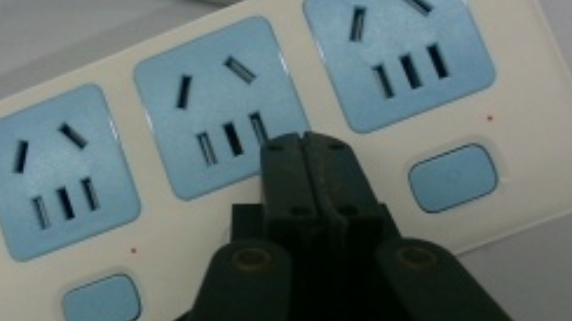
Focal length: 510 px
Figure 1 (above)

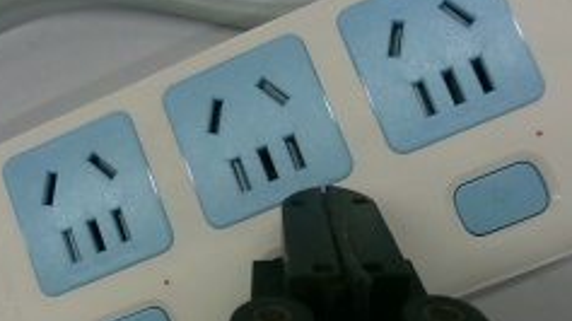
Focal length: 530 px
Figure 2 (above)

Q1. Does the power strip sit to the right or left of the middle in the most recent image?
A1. right

